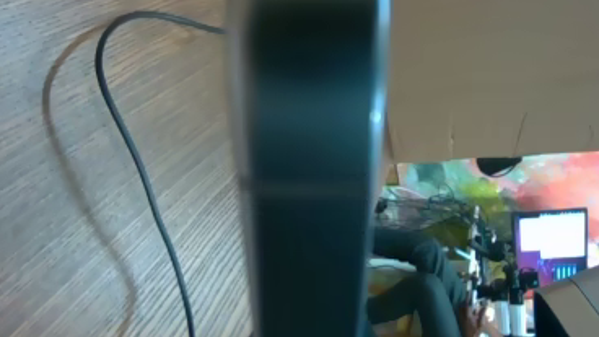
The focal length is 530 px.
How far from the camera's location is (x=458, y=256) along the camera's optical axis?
205.7 centimetres

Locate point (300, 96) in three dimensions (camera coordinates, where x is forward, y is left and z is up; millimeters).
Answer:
(43, 0, 6)

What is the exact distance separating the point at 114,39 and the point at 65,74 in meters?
0.046

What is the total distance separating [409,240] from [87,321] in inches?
59.86

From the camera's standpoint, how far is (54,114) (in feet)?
0.935

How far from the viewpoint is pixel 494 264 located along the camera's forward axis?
205.3 cm

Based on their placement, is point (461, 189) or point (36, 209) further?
point (461, 189)

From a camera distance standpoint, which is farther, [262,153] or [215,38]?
[215,38]

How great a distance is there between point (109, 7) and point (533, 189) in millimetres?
2300

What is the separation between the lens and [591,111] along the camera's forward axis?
31.82 inches

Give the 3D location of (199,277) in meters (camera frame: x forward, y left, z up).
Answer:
(0.404, 0.075, -0.082)

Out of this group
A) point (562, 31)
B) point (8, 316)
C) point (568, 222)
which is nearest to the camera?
point (8, 316)

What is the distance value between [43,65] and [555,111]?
2.539 ft

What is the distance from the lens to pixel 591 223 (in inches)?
89.76

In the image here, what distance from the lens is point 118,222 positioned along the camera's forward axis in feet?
1.075

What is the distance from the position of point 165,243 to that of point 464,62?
63.0 cm

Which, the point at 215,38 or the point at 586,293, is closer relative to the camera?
the point at 586,293

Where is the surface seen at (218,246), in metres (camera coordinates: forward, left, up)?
(0.429, 0.064, -0.062)

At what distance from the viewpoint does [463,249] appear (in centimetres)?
209.0

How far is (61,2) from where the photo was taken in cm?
28.9

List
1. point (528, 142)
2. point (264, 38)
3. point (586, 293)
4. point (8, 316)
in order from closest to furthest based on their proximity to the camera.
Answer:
point (264, 38) → point (586, 293) → point (8, 316) → point (528, 142)

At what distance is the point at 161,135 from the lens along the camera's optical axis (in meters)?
0.366

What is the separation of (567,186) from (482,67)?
1.681 meters
